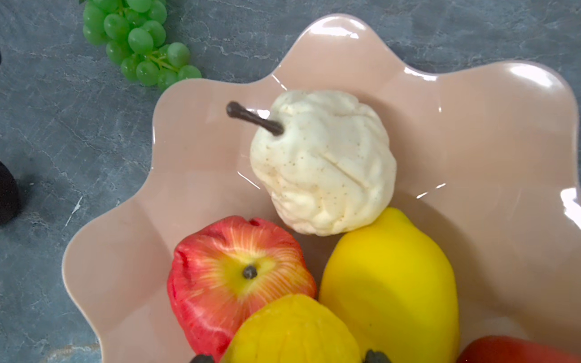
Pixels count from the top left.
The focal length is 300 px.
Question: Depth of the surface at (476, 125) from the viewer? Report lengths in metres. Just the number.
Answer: 0.145

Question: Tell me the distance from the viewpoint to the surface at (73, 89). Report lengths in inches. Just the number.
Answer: 11.4

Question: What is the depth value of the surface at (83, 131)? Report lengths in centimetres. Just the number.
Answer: 27.1

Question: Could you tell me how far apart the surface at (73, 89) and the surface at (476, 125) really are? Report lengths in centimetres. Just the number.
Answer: 33.4

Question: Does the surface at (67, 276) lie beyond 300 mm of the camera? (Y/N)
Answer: N.

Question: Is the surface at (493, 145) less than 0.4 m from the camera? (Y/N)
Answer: Y.

